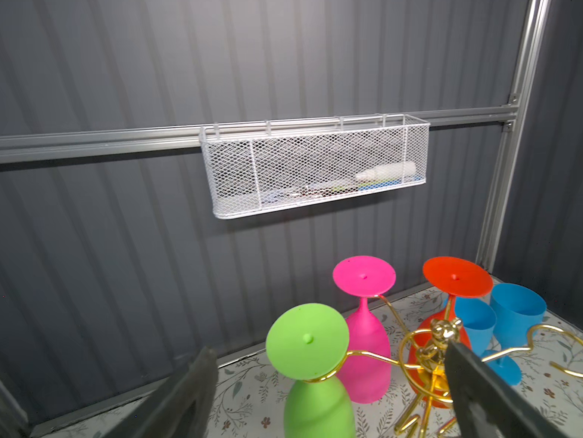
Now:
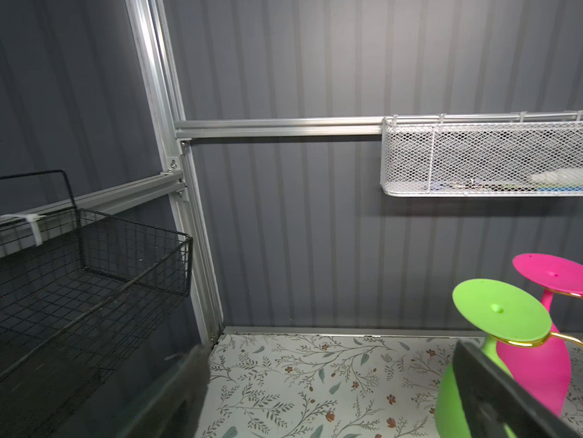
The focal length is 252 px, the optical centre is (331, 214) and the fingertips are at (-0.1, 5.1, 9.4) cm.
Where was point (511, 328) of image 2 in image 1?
[314, 362]
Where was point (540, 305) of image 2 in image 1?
[343, 322]
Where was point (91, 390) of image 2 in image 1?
out of view
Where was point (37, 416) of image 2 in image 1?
out of view
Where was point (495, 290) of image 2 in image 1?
[309, 316]
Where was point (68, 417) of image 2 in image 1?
out of view
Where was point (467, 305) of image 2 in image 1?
[280, 346]
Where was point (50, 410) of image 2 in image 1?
out of view
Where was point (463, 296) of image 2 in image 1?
[278, 335]
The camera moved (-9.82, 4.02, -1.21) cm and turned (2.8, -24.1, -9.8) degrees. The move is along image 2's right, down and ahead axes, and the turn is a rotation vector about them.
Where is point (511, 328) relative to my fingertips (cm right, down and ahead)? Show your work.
Same point in image 1: (314, 362)
Lens distortion: small
Without the rotation = (314, 362) rotated by (-2.8, 24.1, 9.8) degrees = (395, 390)
Shift in x = 395 - 511 = -116 px
Pixels from centre = 395 - 331 = 64 px
Depth = (focal length · move right - pixels from centre · move ahead) / shift = (252 · (-9.82) - 64 · (-1.21)) / (-116) = (-2474.64 - (-77.44)) / (-116) = -2397.2 / (-116) = 20.7 cm
Right of the camera ≈ 14.8 cm
Down from the camera ≈ 8.7 cm
Offset = (right, down, depth) - fingertips = (14.8, 8.7, 20.7) - (-0.1, 5.1, 9.4) = (14.9, 3.6, 11.3) cm
Between the fingers? no
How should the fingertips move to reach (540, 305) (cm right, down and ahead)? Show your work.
Same point in image 1: (343, 322)
Lens distortion: small
Without the rotation = (343, 322) rotated by (-2.8, 24.1, 9.8) degrees = (436, 359)
Shift in x = 436 - 540 = -104 px
Pixels from centre = 436 - 331 = 105 px
Depth = (focal length · move right - pixels from centre · move ahead) / shift = (252 · (-9.82) - 105 · (-1.21)) / (-104) = (-2474.64 - (-127.05)) / (-104) = -2347.59 / (-104) = 22.6 cm
Right of the camera ≈ 18.8 cm
Down from the camera ≈ 7.6 cm
Offset = (right, down, depth) - fingertips = (18.8, 7.6, 22.6) - (-0.1, 5.1, 9.4) = (18.9, 2.5, 13.2) cm
Between the fingers? no
